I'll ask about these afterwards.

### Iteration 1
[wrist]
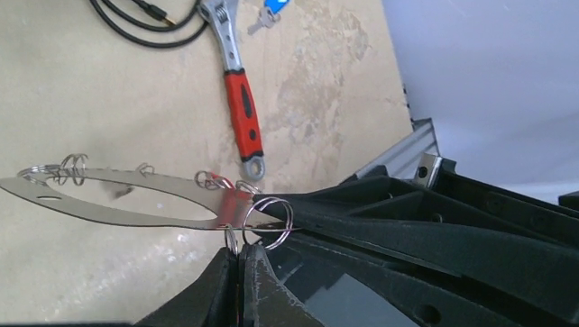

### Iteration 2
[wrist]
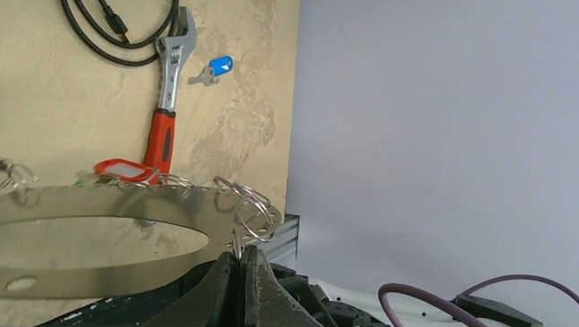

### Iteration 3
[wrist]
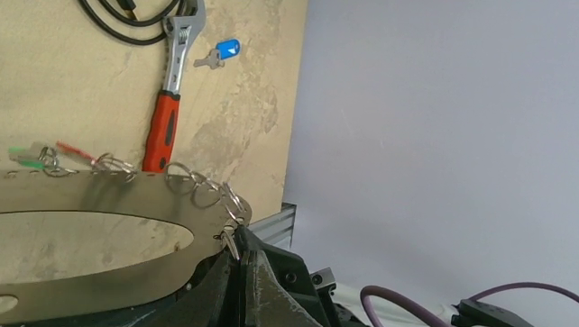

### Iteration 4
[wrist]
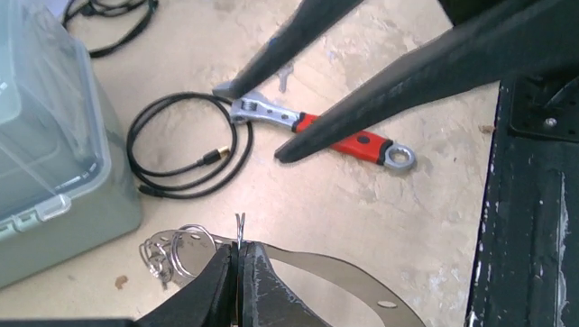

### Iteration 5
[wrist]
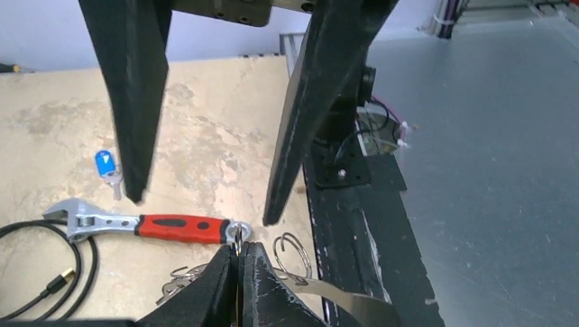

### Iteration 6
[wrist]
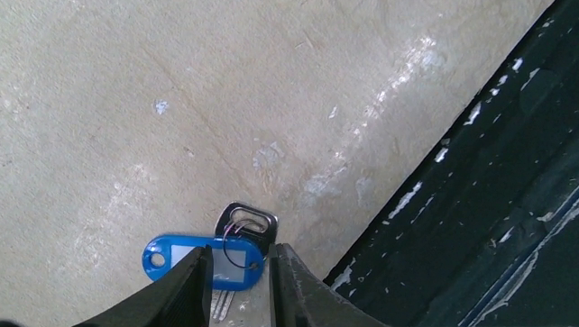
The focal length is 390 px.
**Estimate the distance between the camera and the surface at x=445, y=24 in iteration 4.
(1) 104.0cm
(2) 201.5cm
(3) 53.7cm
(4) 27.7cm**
(3) 53.7cm

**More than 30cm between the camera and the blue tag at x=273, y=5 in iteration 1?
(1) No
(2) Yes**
(2) Yes

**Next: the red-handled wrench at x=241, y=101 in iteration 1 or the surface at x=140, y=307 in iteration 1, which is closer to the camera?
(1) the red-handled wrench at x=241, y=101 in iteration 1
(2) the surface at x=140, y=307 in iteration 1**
(2) the surface at x=140, y=307 in iteration 1

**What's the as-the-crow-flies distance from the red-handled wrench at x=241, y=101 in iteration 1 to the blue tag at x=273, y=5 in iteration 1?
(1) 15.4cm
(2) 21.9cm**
(1) 15.4cm

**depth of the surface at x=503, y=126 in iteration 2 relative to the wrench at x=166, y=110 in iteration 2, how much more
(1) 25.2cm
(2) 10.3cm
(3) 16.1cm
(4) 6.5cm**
(1) 25.2cm

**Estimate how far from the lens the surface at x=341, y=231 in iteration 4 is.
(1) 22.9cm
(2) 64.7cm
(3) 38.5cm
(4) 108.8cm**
(3) 38.5cm

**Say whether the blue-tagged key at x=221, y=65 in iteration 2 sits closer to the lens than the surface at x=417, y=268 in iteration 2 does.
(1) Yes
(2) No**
(1) Yes

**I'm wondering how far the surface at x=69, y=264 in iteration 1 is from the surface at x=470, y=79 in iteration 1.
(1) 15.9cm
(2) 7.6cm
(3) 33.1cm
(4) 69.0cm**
(4) 69.0cm

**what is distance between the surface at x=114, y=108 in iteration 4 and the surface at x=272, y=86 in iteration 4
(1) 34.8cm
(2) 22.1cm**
(2) 22.1cm

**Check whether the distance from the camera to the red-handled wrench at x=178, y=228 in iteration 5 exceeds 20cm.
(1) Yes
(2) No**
(1) Yes

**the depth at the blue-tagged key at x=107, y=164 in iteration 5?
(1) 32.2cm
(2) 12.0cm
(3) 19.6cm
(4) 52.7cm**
(4) 52.7cm

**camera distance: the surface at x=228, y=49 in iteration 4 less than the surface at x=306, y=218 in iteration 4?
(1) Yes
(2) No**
(2) No

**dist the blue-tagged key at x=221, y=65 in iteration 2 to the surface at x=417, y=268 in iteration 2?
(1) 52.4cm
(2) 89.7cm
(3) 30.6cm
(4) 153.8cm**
(1) 52.4cm

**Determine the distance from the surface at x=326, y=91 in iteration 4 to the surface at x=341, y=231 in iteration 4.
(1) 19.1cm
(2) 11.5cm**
(1) 19.1cm

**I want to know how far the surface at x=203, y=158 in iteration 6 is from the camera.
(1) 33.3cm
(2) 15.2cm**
(2) 15.2cm

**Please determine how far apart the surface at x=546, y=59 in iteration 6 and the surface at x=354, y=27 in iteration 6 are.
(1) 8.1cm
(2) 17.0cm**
(1) 8.1cm

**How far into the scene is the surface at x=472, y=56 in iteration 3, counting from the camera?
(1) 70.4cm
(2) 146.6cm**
(1) 70.4cm

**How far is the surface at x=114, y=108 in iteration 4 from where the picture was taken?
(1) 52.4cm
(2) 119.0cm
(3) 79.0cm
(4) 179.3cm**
(1) 52.4cm

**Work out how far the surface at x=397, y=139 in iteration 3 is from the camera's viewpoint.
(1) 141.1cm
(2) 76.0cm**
(2) 76.0cm

